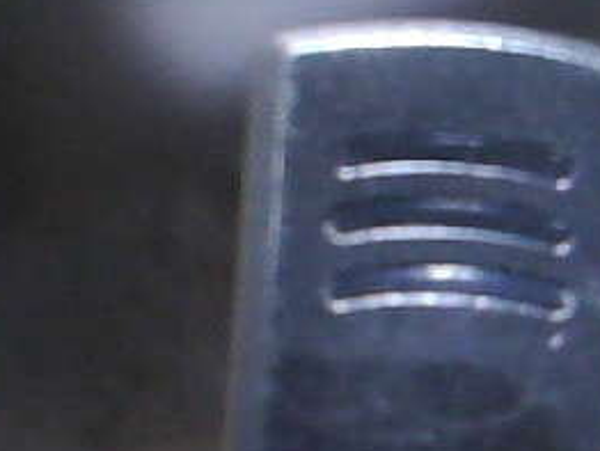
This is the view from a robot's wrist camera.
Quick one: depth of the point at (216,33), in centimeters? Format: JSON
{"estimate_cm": 51.7}
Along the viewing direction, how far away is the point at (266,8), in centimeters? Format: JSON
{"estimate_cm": 52.8}
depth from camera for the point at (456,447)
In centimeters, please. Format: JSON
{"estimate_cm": 7.6}
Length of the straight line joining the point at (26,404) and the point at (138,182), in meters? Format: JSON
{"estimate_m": 0.108}
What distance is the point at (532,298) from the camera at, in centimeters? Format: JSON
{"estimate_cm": 8.0}
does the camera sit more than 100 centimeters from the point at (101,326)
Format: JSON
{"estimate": false}
